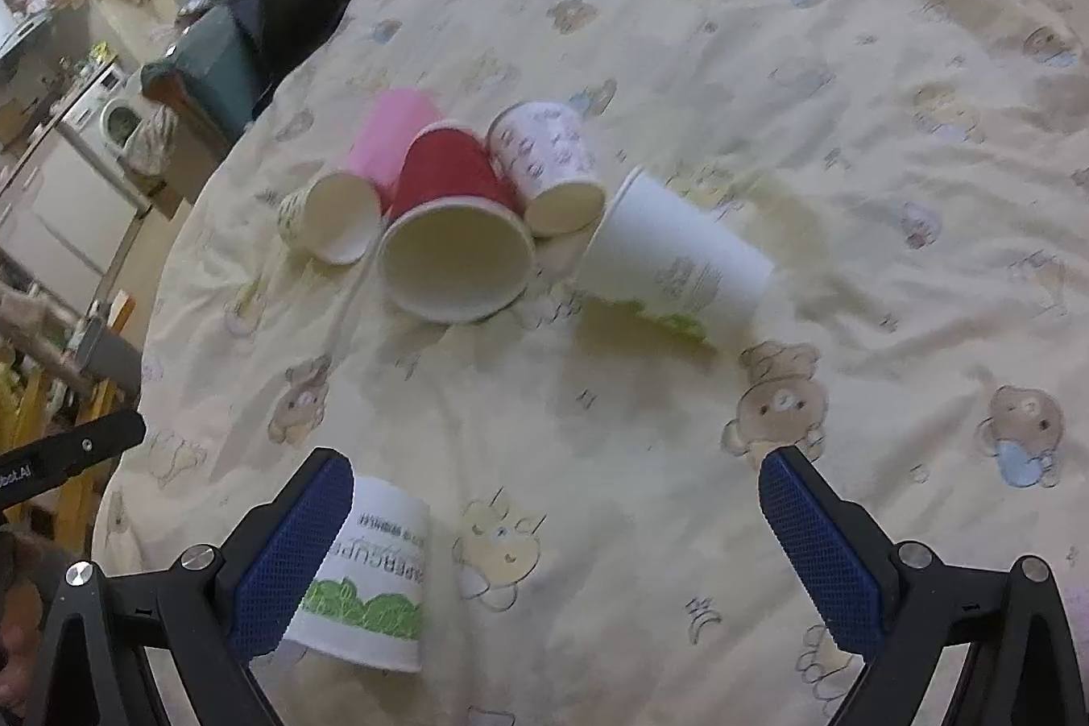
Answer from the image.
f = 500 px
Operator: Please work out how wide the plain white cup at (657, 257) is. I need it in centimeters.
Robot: 5.6 centimeters
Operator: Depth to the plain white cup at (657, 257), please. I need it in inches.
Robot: 8.5 inches
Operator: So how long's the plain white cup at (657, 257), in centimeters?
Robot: 8.0 centimeters
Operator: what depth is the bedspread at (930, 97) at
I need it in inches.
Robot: 10.5 inches
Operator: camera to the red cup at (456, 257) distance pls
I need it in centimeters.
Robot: 26.9 centimeters
